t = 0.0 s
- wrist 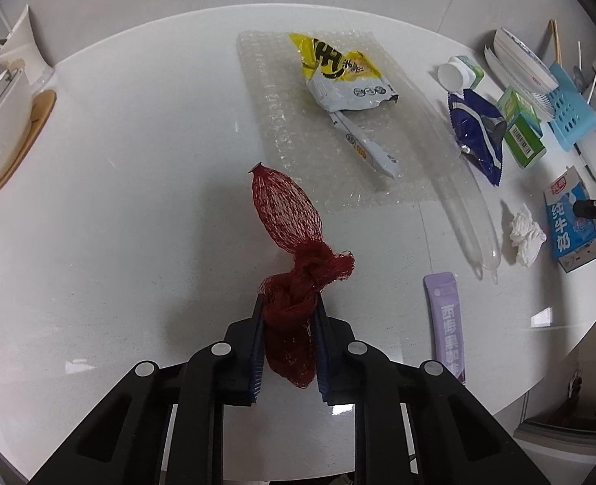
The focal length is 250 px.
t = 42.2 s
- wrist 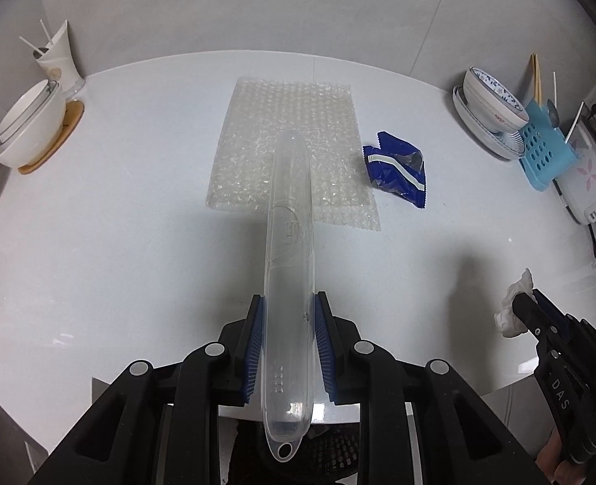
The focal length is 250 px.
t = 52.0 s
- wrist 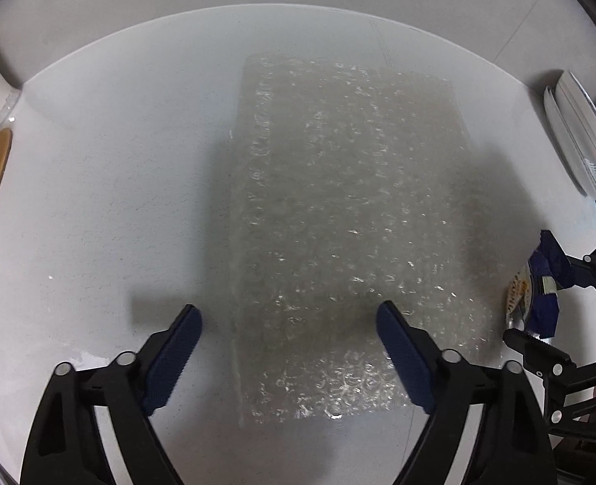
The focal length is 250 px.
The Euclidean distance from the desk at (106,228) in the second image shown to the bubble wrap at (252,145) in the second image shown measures 7.7 inches.
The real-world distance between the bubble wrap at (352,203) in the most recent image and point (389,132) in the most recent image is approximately 2.4 inches.
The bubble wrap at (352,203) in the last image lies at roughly 5.3 inches from the camera.
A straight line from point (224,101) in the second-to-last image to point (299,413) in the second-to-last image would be 14.1 inches long.
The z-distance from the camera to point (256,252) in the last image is 4.9 inches.
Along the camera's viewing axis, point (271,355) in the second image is 4.7 inches out.
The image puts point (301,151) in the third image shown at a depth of 5.4 inches.
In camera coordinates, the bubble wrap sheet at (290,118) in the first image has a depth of 7.0 inches.
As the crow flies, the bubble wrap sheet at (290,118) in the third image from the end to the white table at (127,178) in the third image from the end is 5.3 inches.
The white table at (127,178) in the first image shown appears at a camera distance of 6.1 inches.
